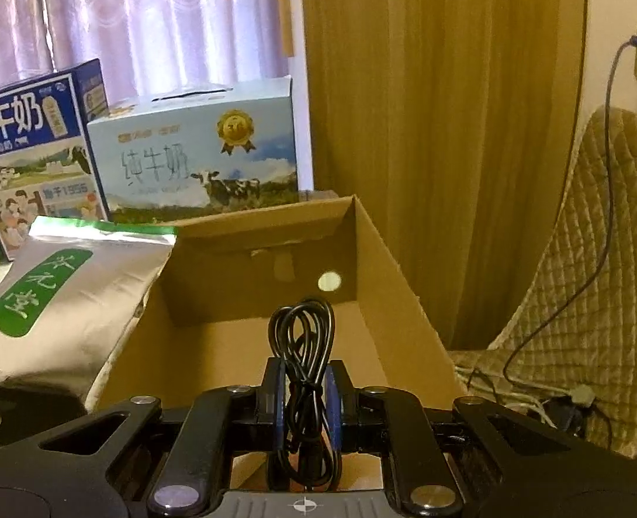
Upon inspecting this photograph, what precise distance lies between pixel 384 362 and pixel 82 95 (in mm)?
490

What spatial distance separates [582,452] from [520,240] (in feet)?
2.840

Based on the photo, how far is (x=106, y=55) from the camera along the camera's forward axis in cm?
127.6

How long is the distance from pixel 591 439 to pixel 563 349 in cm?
17.0

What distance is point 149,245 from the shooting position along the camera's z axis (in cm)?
18.4

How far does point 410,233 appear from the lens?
80.1 centimetres

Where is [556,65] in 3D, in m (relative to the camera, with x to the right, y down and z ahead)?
(0.423, -0.342, 0.639)

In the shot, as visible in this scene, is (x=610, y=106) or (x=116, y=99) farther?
(x=116, y=99)

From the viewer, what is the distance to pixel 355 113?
665 mm

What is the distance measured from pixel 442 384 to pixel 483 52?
588 mm

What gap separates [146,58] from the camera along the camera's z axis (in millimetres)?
1308

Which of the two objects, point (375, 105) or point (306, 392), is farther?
point (375, 105)

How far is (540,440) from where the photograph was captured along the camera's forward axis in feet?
0.241

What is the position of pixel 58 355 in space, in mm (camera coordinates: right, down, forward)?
(-86, 32, 125)

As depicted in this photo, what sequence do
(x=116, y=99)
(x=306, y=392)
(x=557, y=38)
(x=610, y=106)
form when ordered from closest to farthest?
(x=306, y=392) → (x=610, y=106) → (x=557, y=38) → (x=116, y=99)

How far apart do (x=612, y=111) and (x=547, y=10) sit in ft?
0.677

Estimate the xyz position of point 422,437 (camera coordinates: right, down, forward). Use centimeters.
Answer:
(2.0, 3.3, 7.5)

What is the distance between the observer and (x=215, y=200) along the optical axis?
0.574 m

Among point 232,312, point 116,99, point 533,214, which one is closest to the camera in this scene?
point 232,312

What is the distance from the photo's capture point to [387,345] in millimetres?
377

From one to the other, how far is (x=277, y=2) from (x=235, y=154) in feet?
3.184

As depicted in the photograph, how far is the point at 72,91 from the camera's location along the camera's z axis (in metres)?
0.476

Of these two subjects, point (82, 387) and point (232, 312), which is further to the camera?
point (232, 312)
